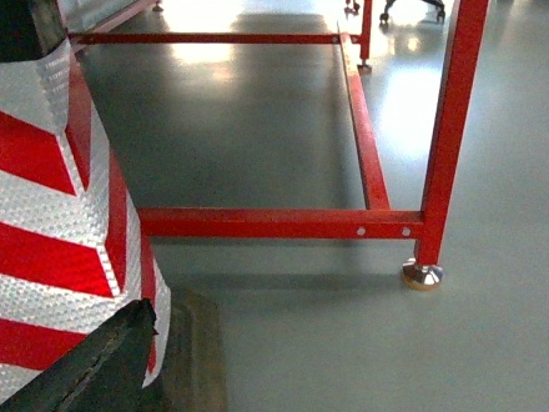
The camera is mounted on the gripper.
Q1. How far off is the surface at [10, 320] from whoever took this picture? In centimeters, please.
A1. 58 centimeters

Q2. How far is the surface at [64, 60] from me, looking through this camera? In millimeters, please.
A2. 533 millimeters

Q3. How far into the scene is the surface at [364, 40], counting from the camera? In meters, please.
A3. 2.00 meters

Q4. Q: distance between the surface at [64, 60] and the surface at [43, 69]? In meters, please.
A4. 0.05 meters

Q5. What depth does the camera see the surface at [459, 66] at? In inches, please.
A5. 28 inches

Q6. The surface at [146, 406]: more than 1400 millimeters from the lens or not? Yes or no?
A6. No

